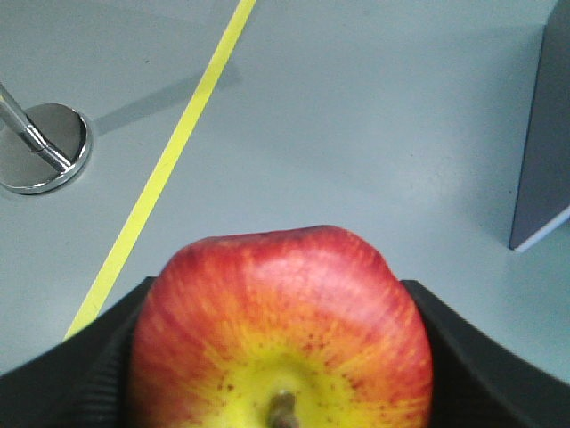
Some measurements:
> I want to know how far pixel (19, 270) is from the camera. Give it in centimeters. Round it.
121 cm
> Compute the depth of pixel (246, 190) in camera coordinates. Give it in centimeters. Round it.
124 cm
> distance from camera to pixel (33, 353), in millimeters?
1114 mm
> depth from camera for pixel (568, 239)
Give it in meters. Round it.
1.11 m
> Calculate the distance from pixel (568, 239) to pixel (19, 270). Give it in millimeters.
1438 mm
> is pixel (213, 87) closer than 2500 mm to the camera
yep
